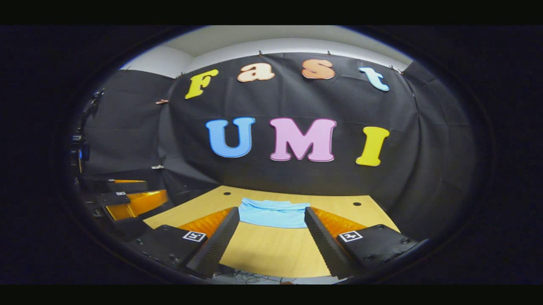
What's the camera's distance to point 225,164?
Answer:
roughly 84 cm
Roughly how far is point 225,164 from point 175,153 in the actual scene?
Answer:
roughly 41 cm
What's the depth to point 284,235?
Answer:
roughly 41 cm
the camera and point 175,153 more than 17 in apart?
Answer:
yes
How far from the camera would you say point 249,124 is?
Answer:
roughly 70 cm
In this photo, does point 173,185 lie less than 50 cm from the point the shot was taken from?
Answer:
no
